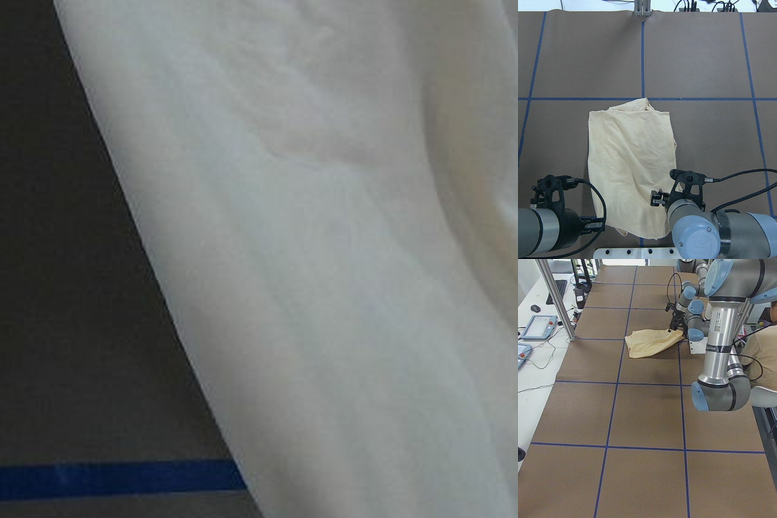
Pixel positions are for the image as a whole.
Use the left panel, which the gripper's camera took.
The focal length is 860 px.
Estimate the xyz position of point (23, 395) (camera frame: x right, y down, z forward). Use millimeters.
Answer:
(-68, 40, 258)

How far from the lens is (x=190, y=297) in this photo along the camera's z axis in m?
0.18

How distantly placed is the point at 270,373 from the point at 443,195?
0.14 metres

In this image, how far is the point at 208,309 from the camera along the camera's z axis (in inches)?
7.16

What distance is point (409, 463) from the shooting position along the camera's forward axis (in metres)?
0.19

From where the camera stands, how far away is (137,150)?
199 mm

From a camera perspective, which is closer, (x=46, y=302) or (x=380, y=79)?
(x=46, y=302)

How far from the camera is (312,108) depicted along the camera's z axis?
0.923 feet

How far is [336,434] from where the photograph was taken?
17.7 centimetres

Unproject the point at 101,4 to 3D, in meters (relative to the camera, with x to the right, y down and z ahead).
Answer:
(-0.039, -0.064, 0.222)

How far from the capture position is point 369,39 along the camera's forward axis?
0.29 metres

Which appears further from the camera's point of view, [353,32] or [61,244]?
[353,32]

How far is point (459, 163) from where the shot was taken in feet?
0.97

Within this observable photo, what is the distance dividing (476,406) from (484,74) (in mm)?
115

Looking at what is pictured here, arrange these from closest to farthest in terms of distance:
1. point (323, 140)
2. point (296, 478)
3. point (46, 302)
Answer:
point (296, 478) → point (46, 302) → point (323, 140)

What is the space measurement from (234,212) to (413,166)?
0.12 meters

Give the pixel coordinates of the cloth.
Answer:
(404,190)

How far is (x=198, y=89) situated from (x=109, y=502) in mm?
129
